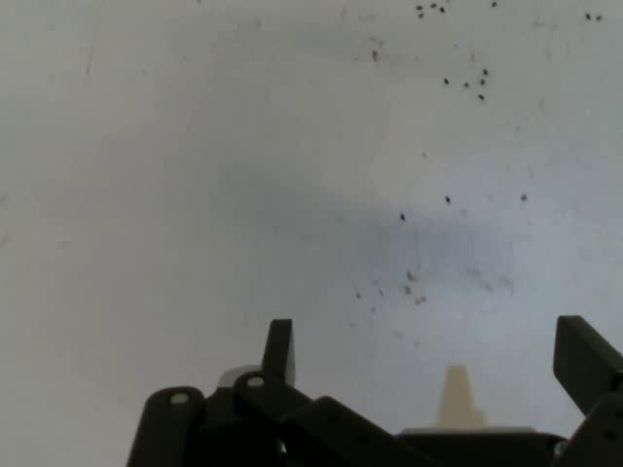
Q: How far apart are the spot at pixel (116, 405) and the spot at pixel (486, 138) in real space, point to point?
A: 21.9 centimeters
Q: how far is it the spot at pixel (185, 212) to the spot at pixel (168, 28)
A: 10.4 centimeters
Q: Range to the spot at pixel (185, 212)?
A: 29.8 centimeters
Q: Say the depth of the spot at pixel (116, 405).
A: 27.9 centimeters
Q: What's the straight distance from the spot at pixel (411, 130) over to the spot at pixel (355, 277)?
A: 8.0 centimeters
